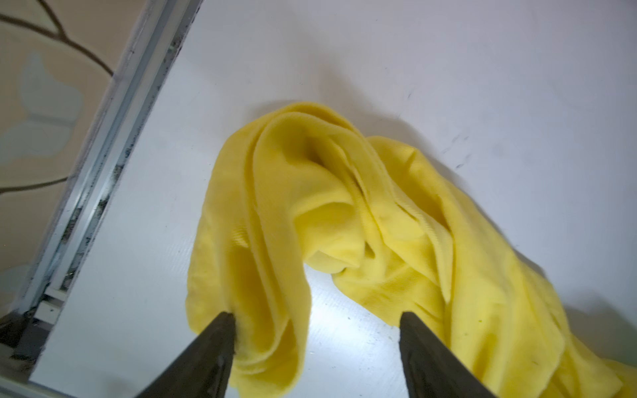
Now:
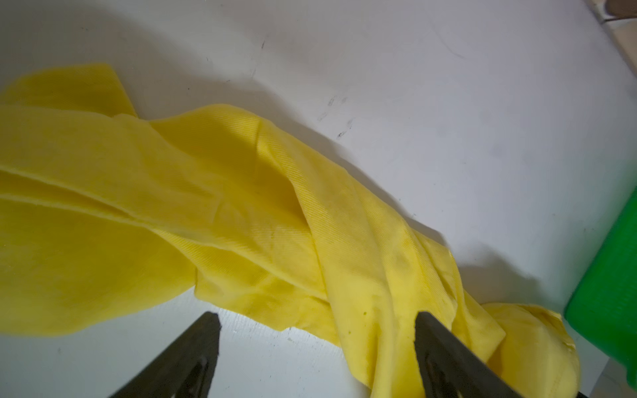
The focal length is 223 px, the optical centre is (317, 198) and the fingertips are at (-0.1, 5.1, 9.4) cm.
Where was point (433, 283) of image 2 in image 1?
[541, 310]
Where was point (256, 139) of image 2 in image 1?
[409, 163]
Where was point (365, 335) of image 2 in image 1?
[475, 344]
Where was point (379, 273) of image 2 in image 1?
[503, 285]
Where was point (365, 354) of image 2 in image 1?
[472, 361]
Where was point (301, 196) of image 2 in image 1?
[447, 209]
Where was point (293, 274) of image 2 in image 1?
[435, 271]
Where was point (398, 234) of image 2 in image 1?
[507, 258]
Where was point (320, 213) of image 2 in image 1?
[463, 224]
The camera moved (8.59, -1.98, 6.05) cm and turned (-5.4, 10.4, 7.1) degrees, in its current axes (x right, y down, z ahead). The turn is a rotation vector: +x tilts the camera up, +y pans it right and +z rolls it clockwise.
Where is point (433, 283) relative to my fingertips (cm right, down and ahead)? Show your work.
Match in image 1: (541, 310)
Lens distortion: small
Corrected for the turn = (541, 310) rotated by (5.4, -10.4, -7.1) degrees = (475, 250)
Disparity in x = 475 - 433 = 42 px
Pixels from centre = 475 - 317 = 158 px
Depth = (focal length × move right - pixels from centre × move ahead) / disparity = (223 × 8.59 - 158 × 6.05) / 42 = (1915.57 - 955.9) / 42 = 959.67 / 42 = 22.8 cm
Right of the camera ≈ 11.9 cm
Down from the camera ≈ 8.1 cm
Offset = (right, down, depth) - fingertips = (11.9, 8.1, 22.8) - (-0.1, 5.1, 9.4) = (12.0, 3.0, 13.4) cm
Between the fingers? no
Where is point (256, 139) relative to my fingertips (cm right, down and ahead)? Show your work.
Match in image 1: (409, 163)
Lens distortion: small
Corrected for the turn = (409, 163) rotated by (5.4, -10.4, -7.1) degrees = (360, 135)
Disparity in x = 360 - 256 = 104 px
Pixels from centre = 360 - 317 = 43 px
Depth = (focal length × move right - pixels from centre × move ahead) / disparity = (223 × 8.59 - 43 × 6.05) / 104 = (1915.57 - 260.15) / 104 = 1655.42 / 104 = 15.9 cm
Right of the camera ≈ -4.4 cm
Down from the camera ≈ -4.0 cm
Offset = (right, down, depth) - fingertips = (-4.4, -4.0, 15.9) - (-0.1, 5.1, 9.4) = (-4.3, -9.1, 6.5) cm
Between the fingers? no
